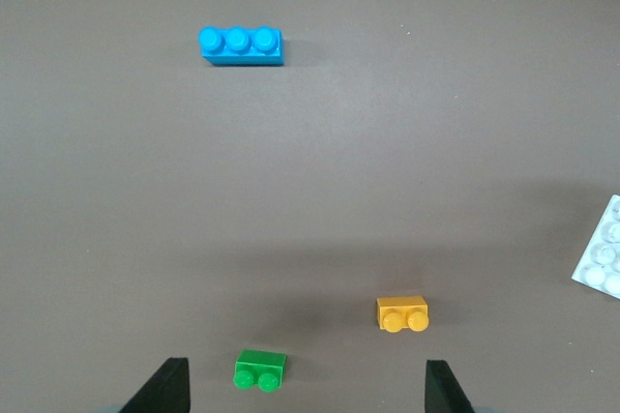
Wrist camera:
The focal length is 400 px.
[request] to point at the blue brick at pixel (238,46) how must the gripper move in left right and up down
[reply] 102 mm left, 234 mm up.
[request] how much further forward from fingertips to the orange-yellow block
[reply] 341 mm.
[request] Find the left/right offset of the orange-yellow block relative to the tips of the gripper.
[reply] 92 mm right.
[request] Distance the end effector must still advance to come level with the green brick at pixel (259,367)?
[reply] 350 mm.
[request] How far forward until the jaws are level with the blue brick at pixel (238,46)?
[reply] 325 mm.
[request] Compute the lateral displacement of the green brick at pixel (259,367) from the center of the fingertips.
[reply] 90 mm left.
